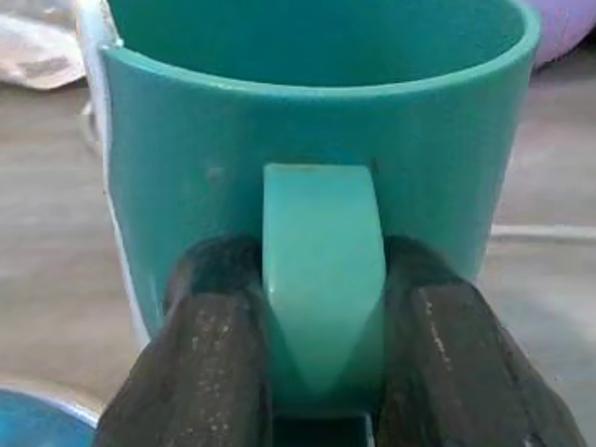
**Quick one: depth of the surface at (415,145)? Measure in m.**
0.097 m from the camera.

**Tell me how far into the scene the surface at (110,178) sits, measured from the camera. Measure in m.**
It's roughly 0.128 m from the lens.

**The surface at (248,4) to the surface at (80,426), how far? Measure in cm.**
They're about 10.5 cm apart.

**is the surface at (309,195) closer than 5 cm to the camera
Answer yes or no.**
No

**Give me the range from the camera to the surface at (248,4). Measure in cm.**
It's roughly 16.1 cm from the lens.

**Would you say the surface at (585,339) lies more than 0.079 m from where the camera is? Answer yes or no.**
Yes

